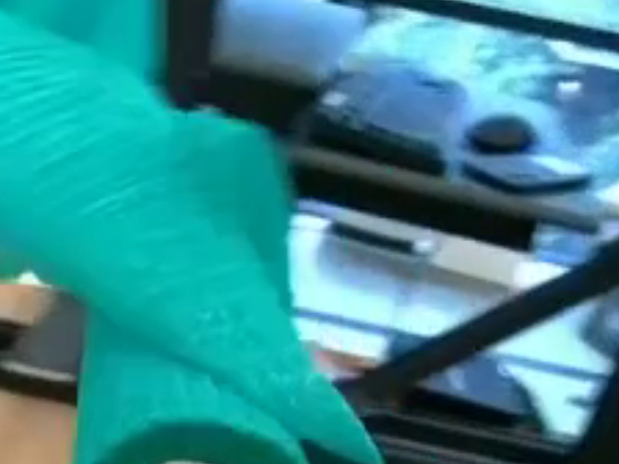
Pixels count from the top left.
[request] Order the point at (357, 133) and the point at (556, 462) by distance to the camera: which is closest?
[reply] The point at (556, 462)
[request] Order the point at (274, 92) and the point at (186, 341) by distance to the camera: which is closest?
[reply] The point at (186, 341)
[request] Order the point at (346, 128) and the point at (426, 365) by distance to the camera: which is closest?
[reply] The point at (426, 365)
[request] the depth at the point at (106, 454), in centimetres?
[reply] 9.0 cm
